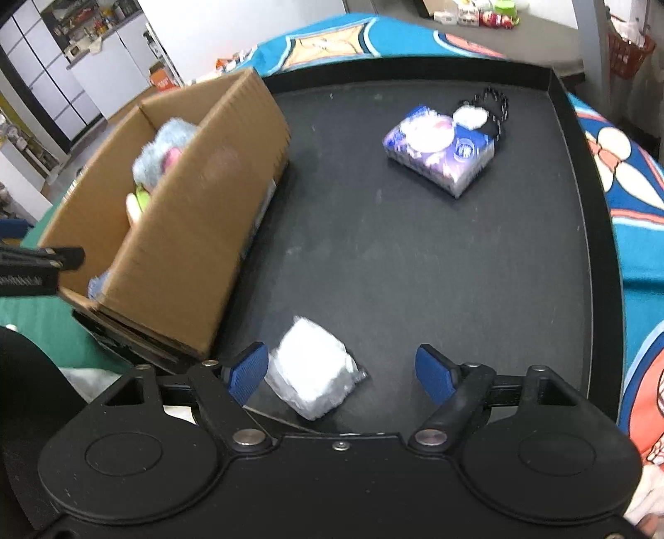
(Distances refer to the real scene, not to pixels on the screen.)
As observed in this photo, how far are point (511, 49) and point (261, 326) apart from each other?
56.2 cm

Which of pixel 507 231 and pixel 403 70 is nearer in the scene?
pixel 507 231

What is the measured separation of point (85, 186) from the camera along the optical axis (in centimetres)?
20.0

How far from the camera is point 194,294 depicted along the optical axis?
17.1 cm

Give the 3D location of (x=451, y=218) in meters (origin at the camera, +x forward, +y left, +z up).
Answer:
(0.204, -0.076, 0.038)

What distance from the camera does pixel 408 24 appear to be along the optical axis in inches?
15.80

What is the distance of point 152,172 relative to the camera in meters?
0.21

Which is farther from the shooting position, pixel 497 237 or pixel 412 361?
pixel 497 237

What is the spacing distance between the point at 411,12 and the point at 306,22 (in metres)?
1.02

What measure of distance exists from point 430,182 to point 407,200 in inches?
1.00

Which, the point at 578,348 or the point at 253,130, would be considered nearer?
the point at 578,348

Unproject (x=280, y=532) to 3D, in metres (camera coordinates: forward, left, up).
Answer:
(0.033, 0.009, -0.038)

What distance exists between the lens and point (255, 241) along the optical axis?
238 millimetres

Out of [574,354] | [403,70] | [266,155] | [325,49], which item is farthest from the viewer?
[325,49]

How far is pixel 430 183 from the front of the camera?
222 mm

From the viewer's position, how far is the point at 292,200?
0.816 feet

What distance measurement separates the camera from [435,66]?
0.878 ft

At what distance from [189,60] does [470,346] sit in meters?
1.62

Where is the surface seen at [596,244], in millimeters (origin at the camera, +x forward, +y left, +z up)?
(156, -172, 20)

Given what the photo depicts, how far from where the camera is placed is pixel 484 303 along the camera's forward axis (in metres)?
0.17

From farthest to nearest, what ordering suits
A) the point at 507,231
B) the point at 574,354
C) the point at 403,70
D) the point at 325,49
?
the point at 325,49 → the point at 403,70 → the point at 507,231 → the point at 574,354

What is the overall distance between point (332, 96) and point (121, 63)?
2617 mm

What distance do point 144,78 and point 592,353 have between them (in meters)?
2.96
